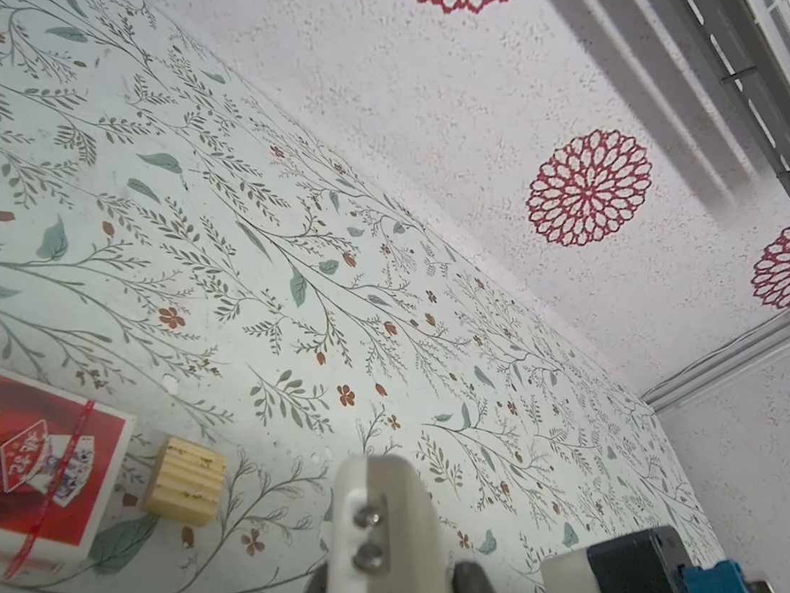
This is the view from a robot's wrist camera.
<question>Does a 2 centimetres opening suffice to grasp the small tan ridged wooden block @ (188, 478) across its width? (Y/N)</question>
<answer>N</answer>
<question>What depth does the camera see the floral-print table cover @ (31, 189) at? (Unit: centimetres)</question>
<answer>roughly 26.7 centimetres</answer>
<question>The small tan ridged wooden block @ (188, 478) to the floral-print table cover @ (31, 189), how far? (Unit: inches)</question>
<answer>roughly 7.0 inches</answer>
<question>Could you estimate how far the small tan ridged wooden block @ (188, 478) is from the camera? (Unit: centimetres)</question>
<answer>roughly 22.2 centimetres</answer>
